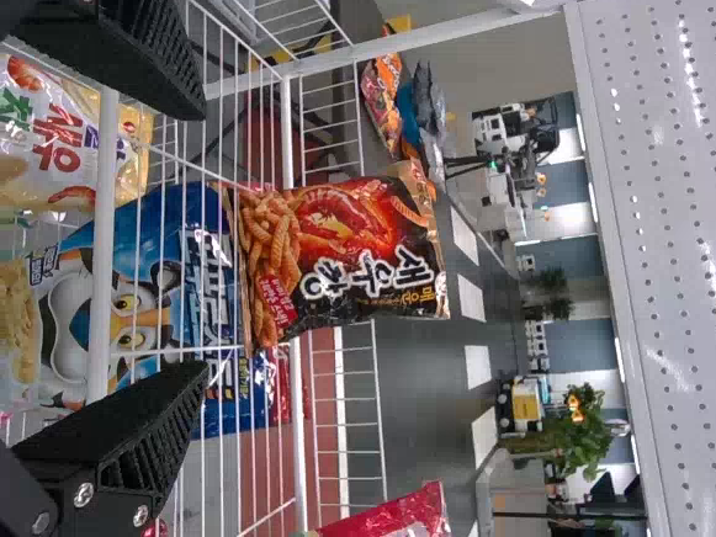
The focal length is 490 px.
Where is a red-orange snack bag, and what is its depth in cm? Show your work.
Location: (346, 253)
Endpoints: (245, 270), (437, 238)
Span in the image = √((437 − 245)² + (270 − 238)²) = 195 px
Real span ≈ 19.3 cm
Depth = focal length × real span / span in the image = 490 × 19.3 / 195 = 48.5 cm
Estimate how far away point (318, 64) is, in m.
0.614
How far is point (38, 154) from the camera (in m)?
0.520
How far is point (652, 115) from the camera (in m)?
0.477
